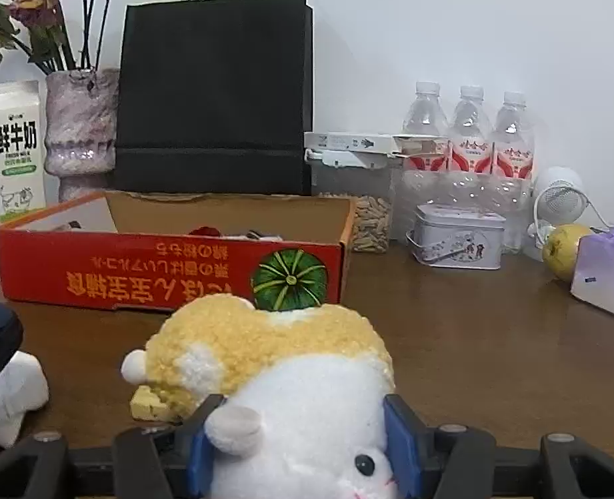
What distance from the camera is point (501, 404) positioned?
28.3 cm

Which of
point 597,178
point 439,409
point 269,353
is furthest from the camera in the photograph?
point 597,178

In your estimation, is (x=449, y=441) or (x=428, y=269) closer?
(x=449, y=441)

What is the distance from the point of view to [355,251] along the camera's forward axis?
2.023 ft

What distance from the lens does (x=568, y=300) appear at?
1.547ft

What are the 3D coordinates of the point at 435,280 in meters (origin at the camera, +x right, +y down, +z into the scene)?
(0.138, 0.032, 0.519)

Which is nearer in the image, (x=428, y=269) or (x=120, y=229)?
(x=428, y=269)

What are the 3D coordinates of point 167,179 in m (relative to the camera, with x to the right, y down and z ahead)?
(-0.179, -0.091, 0.617)

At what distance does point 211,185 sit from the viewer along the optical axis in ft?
2.000

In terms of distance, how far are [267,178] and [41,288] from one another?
29.7 centimetres

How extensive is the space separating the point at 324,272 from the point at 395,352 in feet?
0.260

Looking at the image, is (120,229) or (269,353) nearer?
(269,353)

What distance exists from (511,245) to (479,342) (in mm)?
330

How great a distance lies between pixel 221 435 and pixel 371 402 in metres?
0.045

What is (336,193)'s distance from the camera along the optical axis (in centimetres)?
61.2

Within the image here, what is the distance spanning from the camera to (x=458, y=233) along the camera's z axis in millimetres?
562

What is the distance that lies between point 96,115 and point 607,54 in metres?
0.739

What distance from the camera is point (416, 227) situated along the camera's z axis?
1.975 ft

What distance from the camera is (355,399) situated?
0.418 ft

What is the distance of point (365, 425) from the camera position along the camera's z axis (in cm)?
11.9

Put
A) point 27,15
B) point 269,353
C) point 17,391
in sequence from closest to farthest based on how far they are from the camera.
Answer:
point 269,353 < point 17,391 < point 27,15

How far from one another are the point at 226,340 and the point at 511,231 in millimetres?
571

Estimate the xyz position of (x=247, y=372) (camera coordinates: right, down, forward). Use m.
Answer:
(-0.020, 0.041, 0.162)
